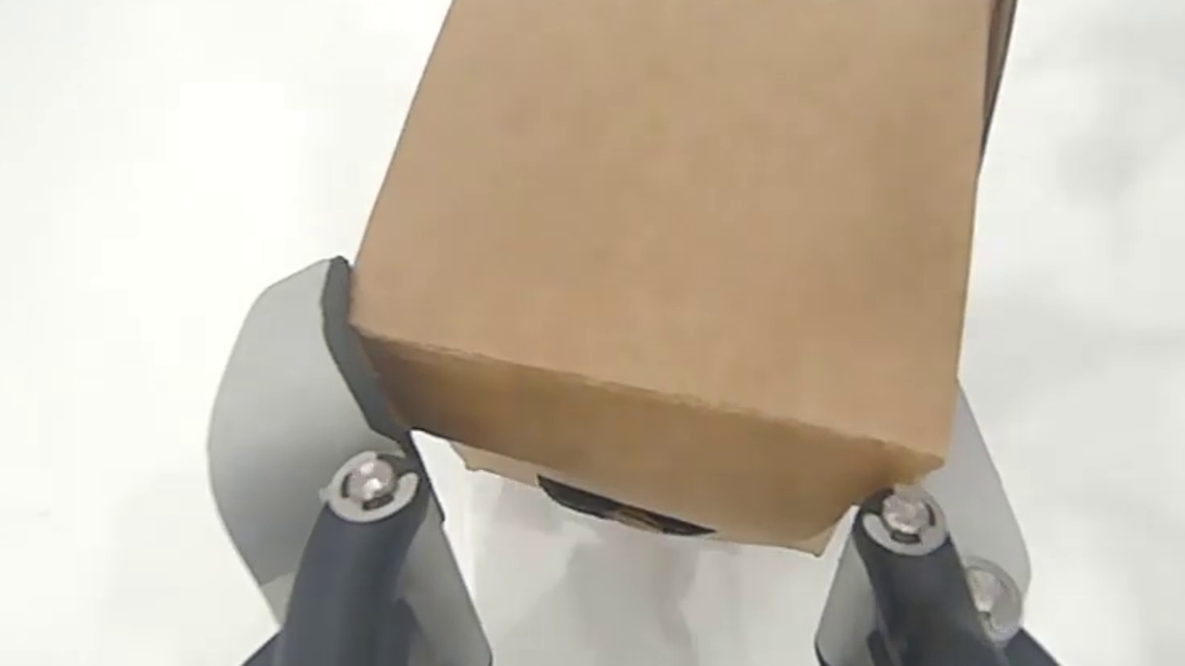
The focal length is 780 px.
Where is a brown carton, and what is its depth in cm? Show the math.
Position in the image: (664, 259)
Edges: (385, 178), (967, 264)
Apparent size = √((967 - 385)² + (264 - 178)²) = 588 px
Actual size ≈ 8.0 cm
Depth = focal length × actual size / apparent size = 780 × 8.0 / 588 = 10.6 cm
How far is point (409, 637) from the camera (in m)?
0.085
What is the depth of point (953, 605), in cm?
8.0
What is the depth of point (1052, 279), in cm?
22.8
